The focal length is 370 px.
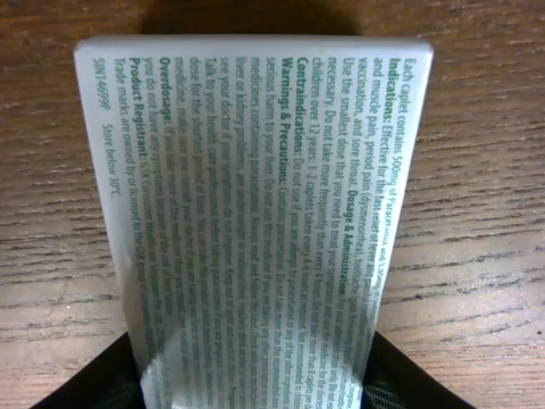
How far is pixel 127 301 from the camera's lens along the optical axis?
0.223 ft

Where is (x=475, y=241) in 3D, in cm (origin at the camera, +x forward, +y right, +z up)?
(9.7, 5.2, -0.9)

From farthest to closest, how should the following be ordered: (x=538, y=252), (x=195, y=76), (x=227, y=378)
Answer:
(x=538, y=252)
(x=227, y=378)
(x=195, y=76)

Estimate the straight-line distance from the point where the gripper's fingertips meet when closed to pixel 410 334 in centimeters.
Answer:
4.7

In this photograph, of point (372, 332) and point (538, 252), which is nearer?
point (372, 332)

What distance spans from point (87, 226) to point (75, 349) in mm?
42

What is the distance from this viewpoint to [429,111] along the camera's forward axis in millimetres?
84

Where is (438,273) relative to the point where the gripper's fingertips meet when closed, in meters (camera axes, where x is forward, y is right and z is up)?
(0.005, 0.050, 0.016)

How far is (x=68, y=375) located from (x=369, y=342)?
0.093 m

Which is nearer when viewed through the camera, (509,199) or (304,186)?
(304,186)

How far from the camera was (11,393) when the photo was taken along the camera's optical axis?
11.2 cm

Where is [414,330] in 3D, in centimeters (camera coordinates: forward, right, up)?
(10.7, 4.1, -3.6)

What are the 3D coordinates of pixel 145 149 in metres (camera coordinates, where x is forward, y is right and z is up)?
(0.058, -0.020, 0.009)

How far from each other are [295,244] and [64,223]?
0.204ft

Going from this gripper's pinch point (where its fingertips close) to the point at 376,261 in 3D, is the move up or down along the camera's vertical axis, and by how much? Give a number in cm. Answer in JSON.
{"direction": "up", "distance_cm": 2.4}

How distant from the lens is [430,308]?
4.11 inches

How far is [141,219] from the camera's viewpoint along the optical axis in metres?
0.062

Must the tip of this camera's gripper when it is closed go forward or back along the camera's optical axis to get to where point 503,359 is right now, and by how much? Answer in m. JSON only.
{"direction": "forward", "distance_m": 0.018}

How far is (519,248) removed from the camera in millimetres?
98

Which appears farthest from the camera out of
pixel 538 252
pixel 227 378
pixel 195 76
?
pixel 538 252

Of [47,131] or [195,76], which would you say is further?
[47,131]

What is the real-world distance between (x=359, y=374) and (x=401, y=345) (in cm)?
4.0

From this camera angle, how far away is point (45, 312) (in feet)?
0.330

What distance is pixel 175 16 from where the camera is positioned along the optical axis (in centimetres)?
7.3

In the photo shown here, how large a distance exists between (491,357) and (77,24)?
139 mm

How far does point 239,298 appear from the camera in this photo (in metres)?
0.068

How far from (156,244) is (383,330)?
0.241ft
